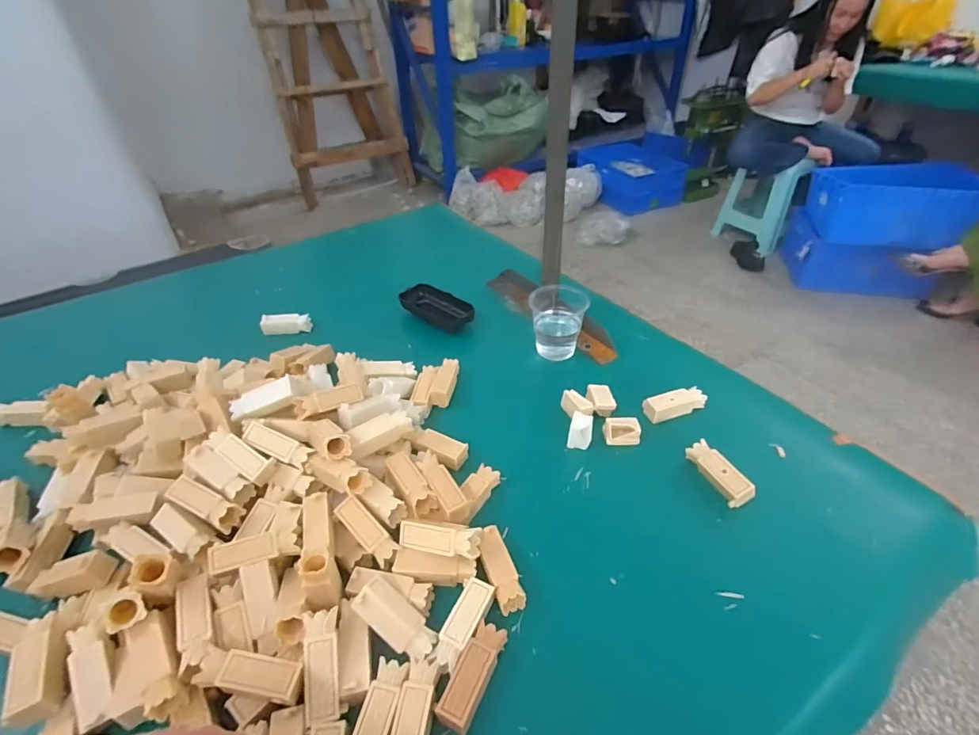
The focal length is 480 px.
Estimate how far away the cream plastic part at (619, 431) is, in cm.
47.5
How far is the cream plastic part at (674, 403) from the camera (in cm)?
50.1
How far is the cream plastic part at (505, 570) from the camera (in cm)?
36.6
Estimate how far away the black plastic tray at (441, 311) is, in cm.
65.7
